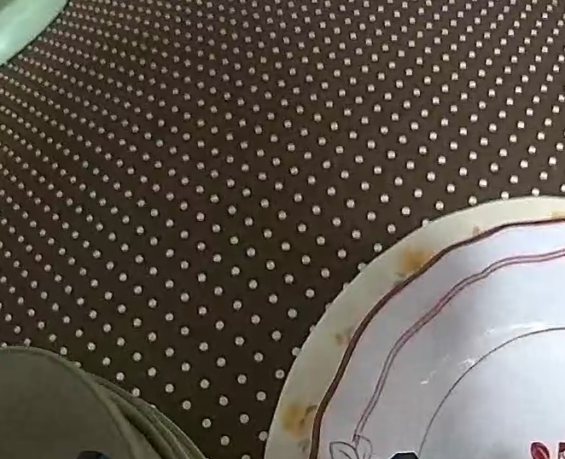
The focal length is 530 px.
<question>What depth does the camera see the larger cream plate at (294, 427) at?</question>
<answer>It's roughly 150 millimeters from the lens.</answer>
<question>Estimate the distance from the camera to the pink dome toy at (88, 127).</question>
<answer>I don't see the pink dome toy anywhere in the frame.</answer>
